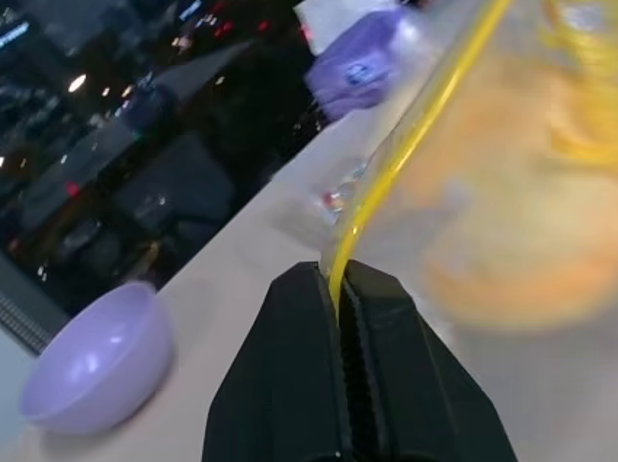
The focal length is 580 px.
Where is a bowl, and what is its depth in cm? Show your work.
Pixel: (99, 394)
Edge pixels: (42, 426), (163, 305)
Size in pixels = sqrt((163 - 42)^2 + (426 - 305)^2) = 171 px
Physical size: about 12.0 cm
Depth = focal length * physical size / size in pixels = 580 * 12.0 / 171 = 40.7 cm
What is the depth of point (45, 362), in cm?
45.4
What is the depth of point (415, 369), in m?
0.068
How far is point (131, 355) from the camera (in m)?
0.408
